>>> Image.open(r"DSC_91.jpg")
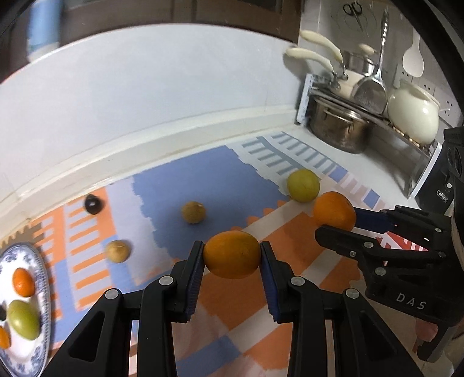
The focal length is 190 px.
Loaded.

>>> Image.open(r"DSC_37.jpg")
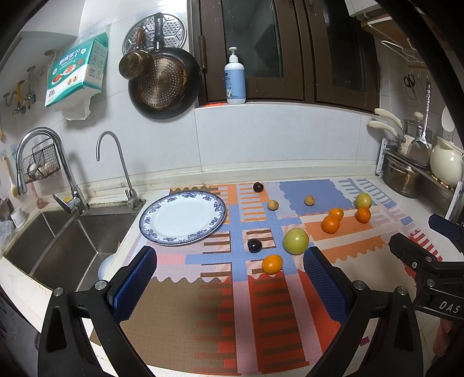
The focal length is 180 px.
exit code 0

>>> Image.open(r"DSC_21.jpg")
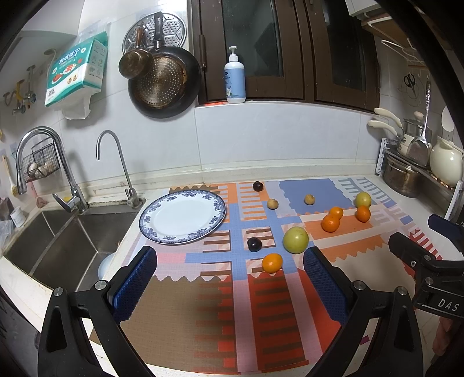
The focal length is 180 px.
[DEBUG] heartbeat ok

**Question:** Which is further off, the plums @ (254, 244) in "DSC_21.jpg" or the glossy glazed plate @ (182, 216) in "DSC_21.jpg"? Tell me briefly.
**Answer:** The glossy glazed plate is further away.

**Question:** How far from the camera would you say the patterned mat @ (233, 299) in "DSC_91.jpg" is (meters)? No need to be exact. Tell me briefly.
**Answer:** Its depth is about 0.16 m.

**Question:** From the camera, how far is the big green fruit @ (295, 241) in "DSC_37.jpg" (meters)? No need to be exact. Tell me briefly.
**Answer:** Somewhere near 0.29 m.

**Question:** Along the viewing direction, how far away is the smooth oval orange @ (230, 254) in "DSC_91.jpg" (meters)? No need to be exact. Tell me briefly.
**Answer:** Close to 0.10 m.

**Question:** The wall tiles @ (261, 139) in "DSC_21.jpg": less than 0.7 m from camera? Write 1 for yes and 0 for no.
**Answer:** 1

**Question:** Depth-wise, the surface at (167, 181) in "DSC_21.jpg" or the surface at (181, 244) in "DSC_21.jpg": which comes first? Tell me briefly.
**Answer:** Closer: the surface at (181, 244) in "DSC_21.jpg"

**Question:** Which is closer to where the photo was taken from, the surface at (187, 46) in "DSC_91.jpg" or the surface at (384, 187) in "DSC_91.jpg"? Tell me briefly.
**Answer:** The surface at (187, 46) in "DSC_91.jpg" is closest.

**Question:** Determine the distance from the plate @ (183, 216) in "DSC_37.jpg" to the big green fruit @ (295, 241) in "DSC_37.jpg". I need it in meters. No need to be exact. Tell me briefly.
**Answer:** It's about 0.27 m.

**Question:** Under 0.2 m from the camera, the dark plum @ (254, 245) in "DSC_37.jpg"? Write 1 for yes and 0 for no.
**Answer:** 0

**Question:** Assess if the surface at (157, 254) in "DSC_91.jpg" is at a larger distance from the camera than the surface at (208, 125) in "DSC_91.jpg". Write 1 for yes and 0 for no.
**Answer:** 0

